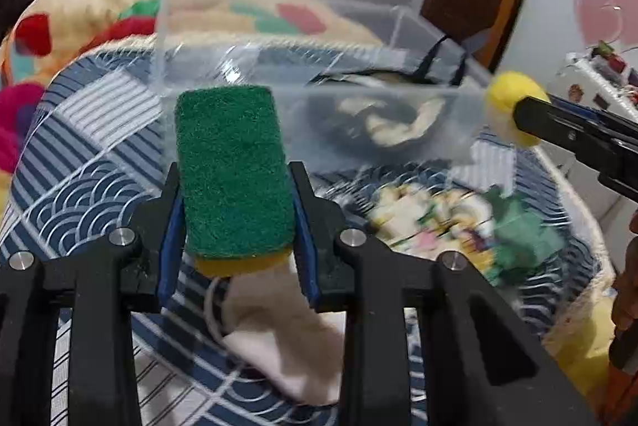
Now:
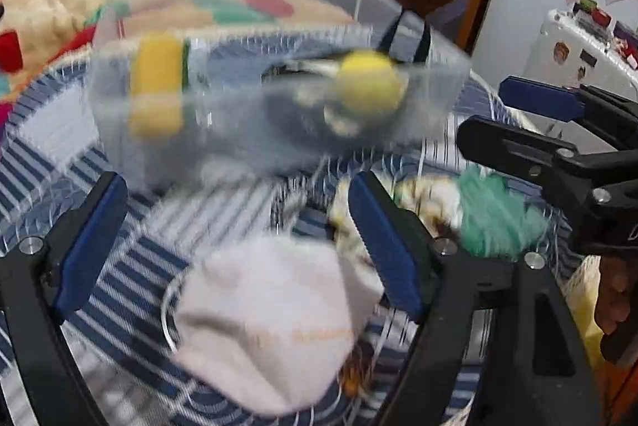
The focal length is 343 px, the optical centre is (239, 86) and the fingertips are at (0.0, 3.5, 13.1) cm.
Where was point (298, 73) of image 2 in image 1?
[343, 83]
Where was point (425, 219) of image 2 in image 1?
[459, 229]
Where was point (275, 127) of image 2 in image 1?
[318, 133]
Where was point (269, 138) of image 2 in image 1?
[312, 143]
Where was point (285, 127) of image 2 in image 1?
[328, 134]
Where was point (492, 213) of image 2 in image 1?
[514, 229]
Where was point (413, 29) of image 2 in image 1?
[452, 55]
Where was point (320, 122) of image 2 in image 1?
[362, 131]
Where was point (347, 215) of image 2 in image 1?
[391, 219]
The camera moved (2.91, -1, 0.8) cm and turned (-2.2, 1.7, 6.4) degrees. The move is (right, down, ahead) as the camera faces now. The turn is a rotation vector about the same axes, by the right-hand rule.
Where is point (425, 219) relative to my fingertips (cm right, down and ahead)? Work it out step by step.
Match in image 1: (459, 229)
Lens distortion: too large to triangulate
Depth ≈ 14.9 cm
Right of the camera ≈ 9.7 cm
Down from the camera ≈ 6.9 cm
From the fingertips = (right, down, depth) − fingertips = (9.7, 6.9, 14.9) − (0.0, 3.5, 13.1) = (9.7, 3.4, 1.8) cm
Would closing now pinch that exact spot? no
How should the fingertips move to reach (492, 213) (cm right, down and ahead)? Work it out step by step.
Match in image 1: (514, 229)
Lens distortion: too large to triangulate
Depth ≈ 15.7 cm
Right of the camera ≈ 15.6 cm
Down from the camera ≈ 7.8 cm
From the fingertips = (right, down, depth) − fingertips = (15.6, 7.8, 15.7) − (0.0, 3.5, 13.1) = (15.6, 4.3, 2.6) cm
Would closing now pinch that exact spot? no
